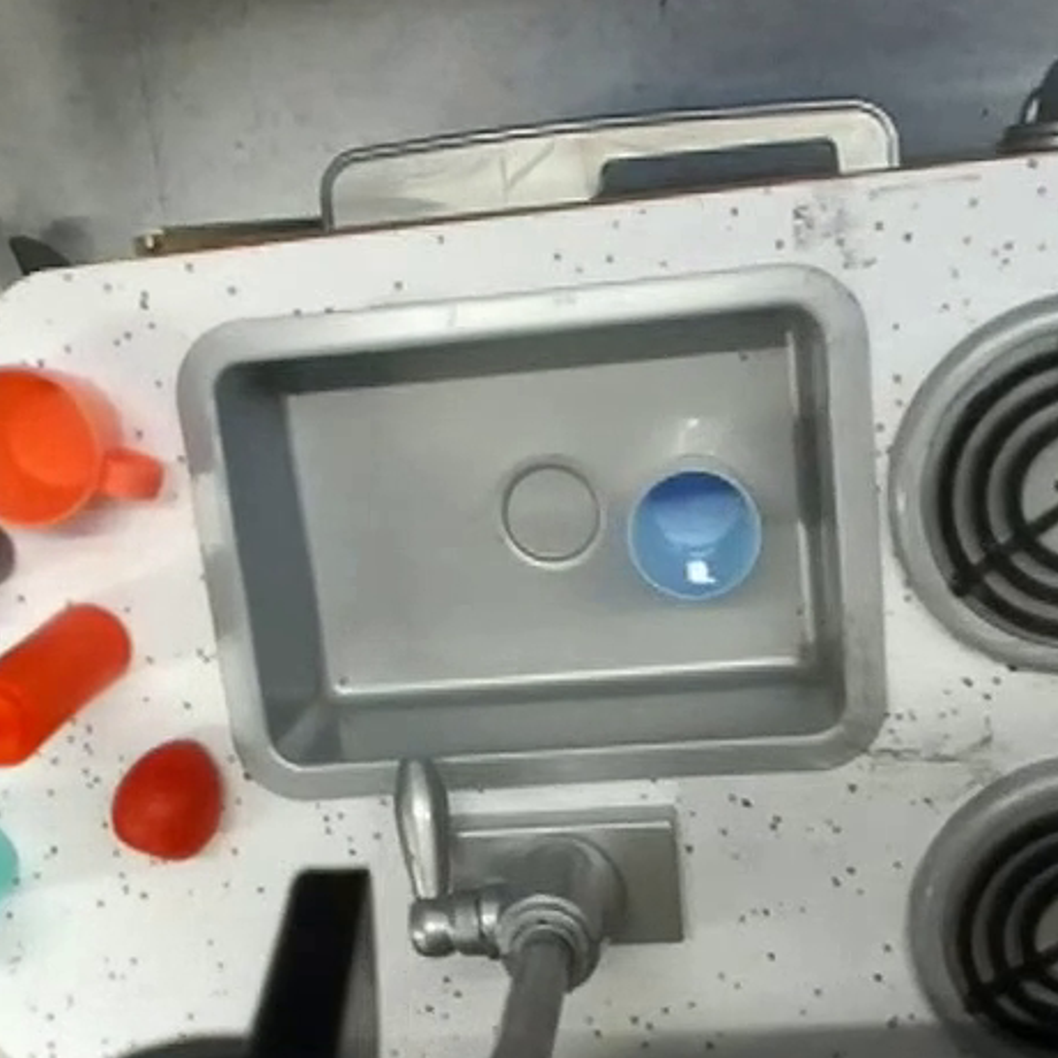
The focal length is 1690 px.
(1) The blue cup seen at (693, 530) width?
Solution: 1.8 in
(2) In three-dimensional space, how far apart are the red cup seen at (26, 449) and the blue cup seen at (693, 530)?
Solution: 9.4 in
